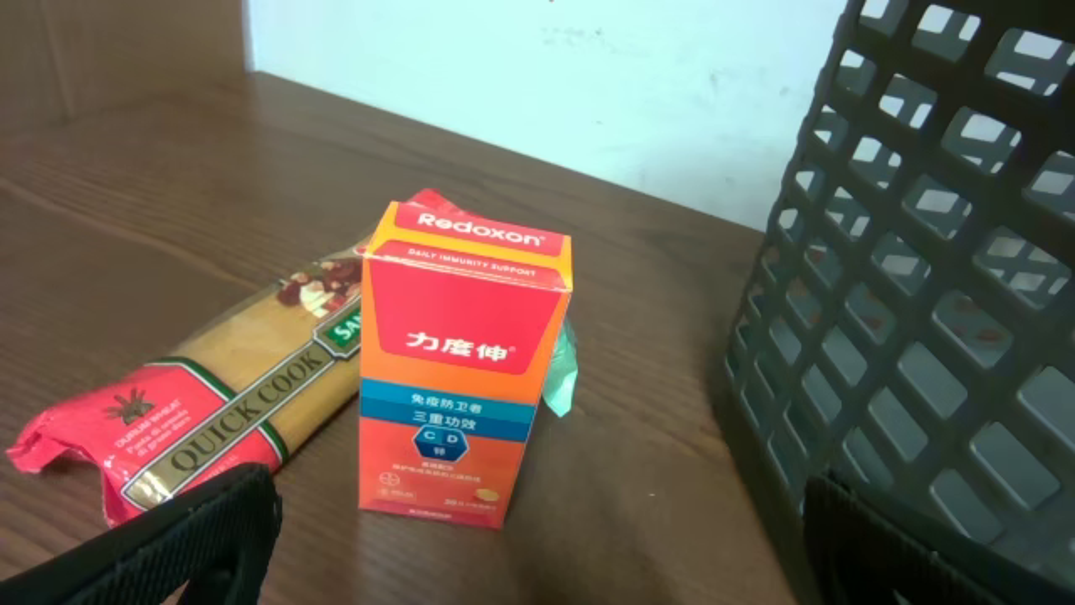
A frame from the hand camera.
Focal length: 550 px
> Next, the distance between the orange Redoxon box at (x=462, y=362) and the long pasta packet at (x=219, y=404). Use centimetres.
13.1 centimetres
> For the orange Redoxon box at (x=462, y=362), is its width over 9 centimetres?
no
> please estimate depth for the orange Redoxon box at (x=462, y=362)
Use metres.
0.196 metres
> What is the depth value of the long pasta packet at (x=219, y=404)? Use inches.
9.7 inches
